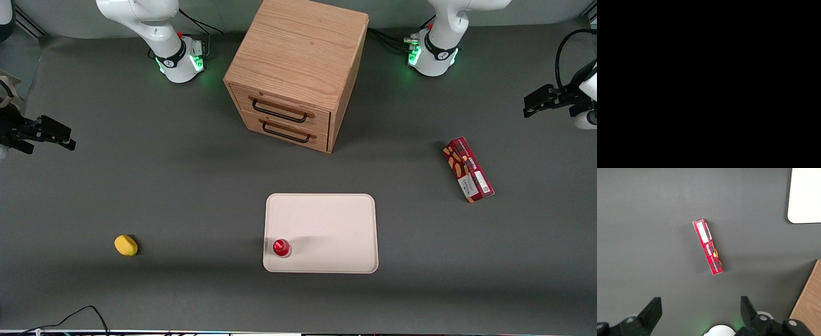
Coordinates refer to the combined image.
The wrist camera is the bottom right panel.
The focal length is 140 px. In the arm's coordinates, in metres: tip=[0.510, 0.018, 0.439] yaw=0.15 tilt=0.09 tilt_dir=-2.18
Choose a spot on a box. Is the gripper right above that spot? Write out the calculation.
Box: at (707, 246)
Where the gripper would land: (711, 246)
Error right in the picture ~ -0.015 m
Error up in the picture ~ 0.000 m
Picture right, in the arm's axes = (cos(yaw), sin(yaw)) = (cos(0.15), sin(0.15)) = (0.989, 0.149)
Picture up, in the arm's axes = (-sin(yaw), cos(yaw)) = (-0.149, 0.989)
Move = error right * picture right + error up * picture up = -0.015 * (0.989, 0.149) + 0.000 * (-0.149, 0.989) = (-0.015, -0.002) m
New position = tip + move = (0.510, 0.018) + (-0.015, -0.002) = (0.495, 0.016) m
Distance to move = sqrt((-0.015)**2 + (-0.002)**2) = 0.015 m
Lined up (within 0.02 m)? 0.015 < 0.02, so yes
